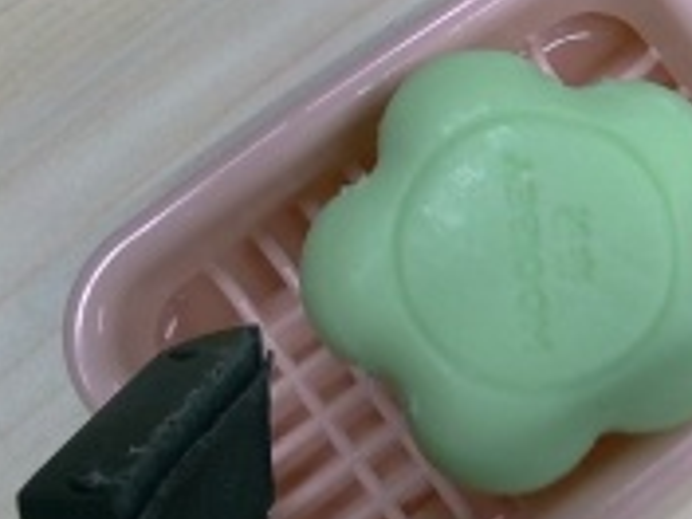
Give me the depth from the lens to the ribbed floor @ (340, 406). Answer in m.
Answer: ~0.149 metres
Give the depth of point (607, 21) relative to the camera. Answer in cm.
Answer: ~15.3 centimetres
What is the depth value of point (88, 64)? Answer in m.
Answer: ~0.184 metres
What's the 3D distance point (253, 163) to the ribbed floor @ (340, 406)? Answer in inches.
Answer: ~1.7 inches
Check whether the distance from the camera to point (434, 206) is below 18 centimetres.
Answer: yep
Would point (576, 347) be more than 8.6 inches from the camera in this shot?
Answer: nope
